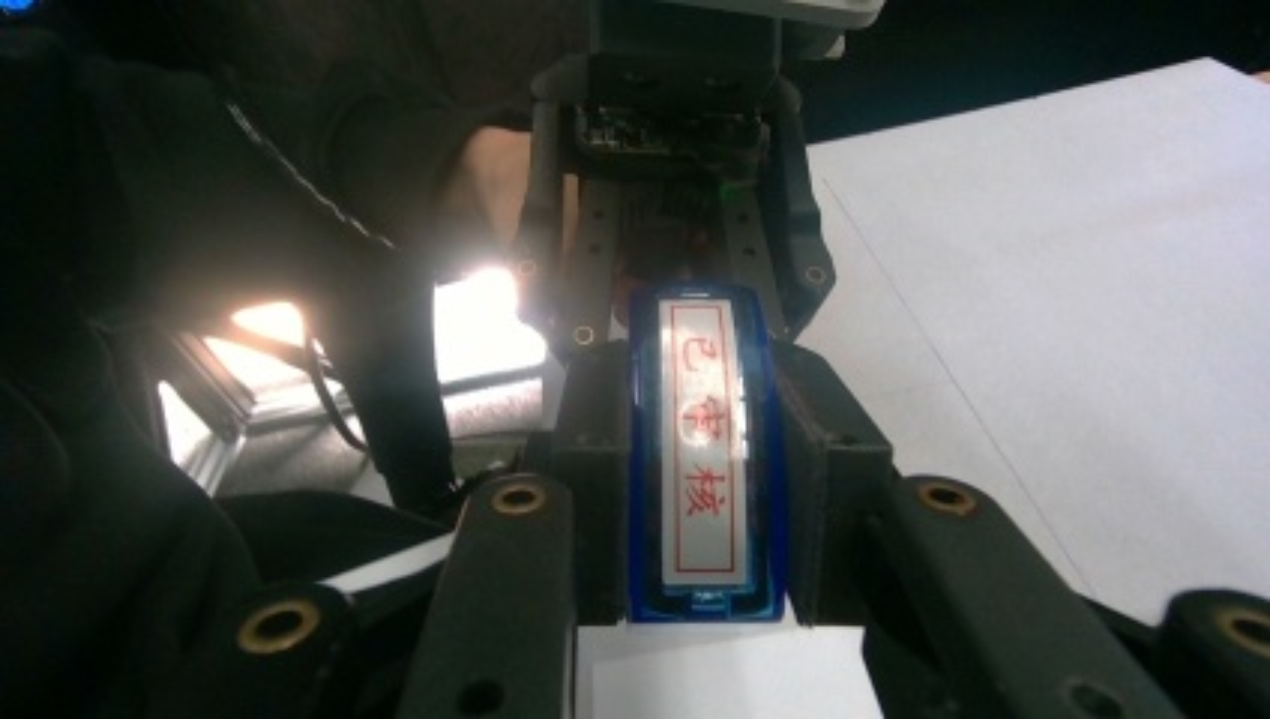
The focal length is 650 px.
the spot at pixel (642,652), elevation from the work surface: 0 mm
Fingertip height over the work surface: 161 mm
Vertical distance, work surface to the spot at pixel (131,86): 172 mm
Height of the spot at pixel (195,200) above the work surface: 128 mm
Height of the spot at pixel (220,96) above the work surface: 160 mm
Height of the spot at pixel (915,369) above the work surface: 0 mm
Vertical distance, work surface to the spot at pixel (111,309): 92 mm
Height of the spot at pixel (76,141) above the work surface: 164 mm
